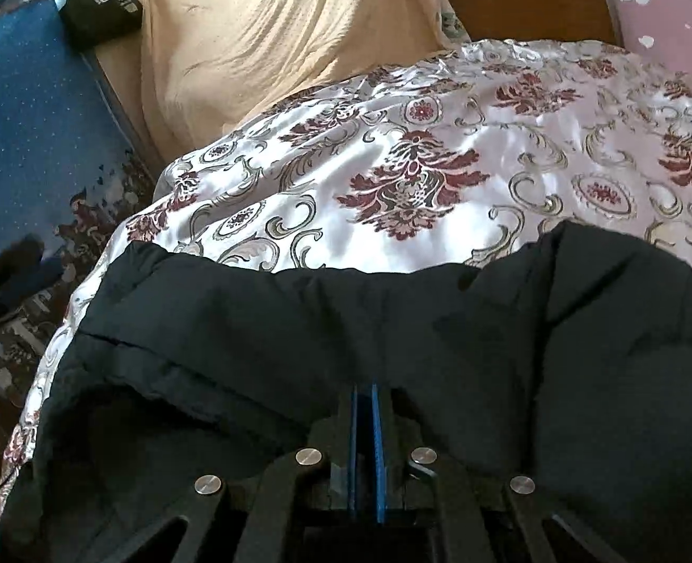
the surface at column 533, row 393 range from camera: 10.5 centimetres.
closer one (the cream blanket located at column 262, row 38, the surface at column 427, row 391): The surface at column 427, row 391.
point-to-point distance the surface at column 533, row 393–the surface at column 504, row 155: 28.2 centimetres.
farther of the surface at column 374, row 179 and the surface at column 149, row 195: The surface at column 149, row 195.
